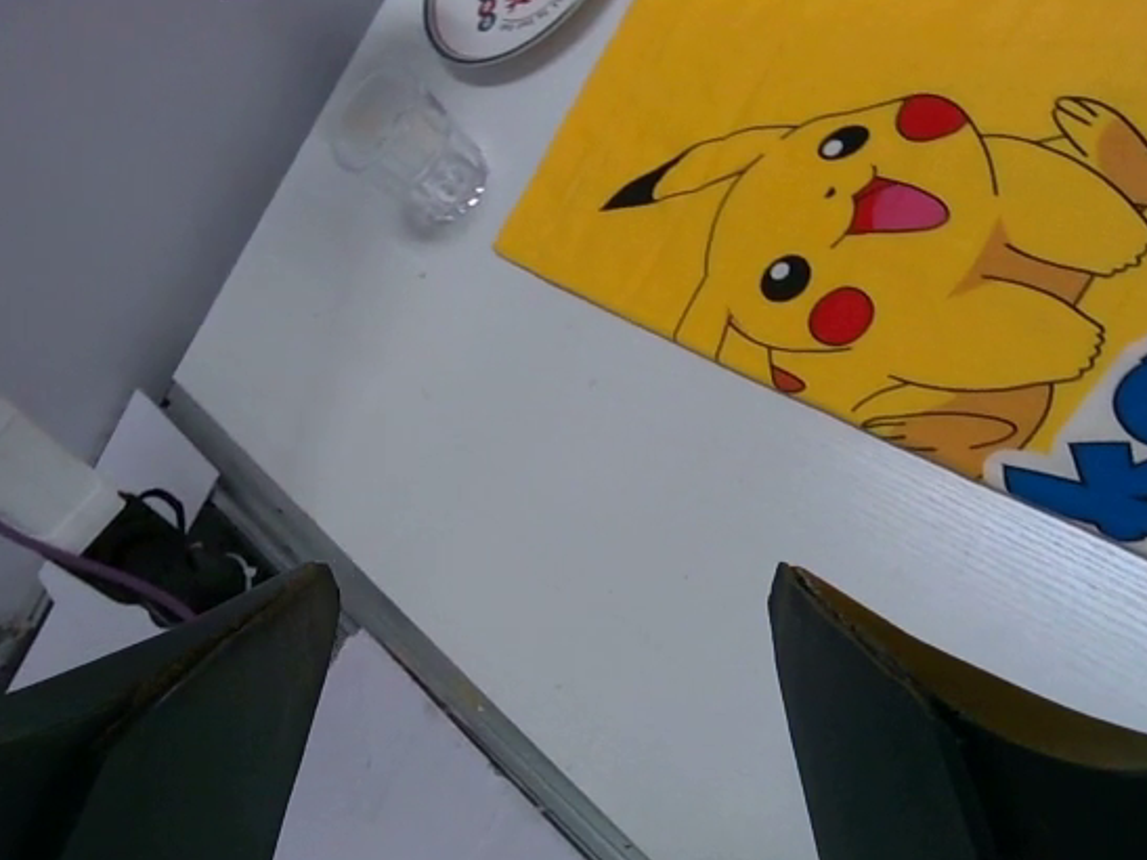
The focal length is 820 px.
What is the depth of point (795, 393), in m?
0.453
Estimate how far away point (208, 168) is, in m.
0.781
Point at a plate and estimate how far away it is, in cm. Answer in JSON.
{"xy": [483, 15], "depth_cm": 67.9}
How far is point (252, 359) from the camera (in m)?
0.742
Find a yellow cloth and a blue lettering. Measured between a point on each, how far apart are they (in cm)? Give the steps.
Yellow cloth: pixel (948, 204), depth ≈ 43.4 cm
Blue lettering: pixel (1112, 496), depth ≈ 36.2 cm
Offset in the image plane ≈ 16.0 cm
Depth offset = 43.4 − 36.2 = 7.2 cm
Straight-line distance = √(offset in the image plane² + depth offset²) = √(16.0² + 7.2²) = 17.5 cm
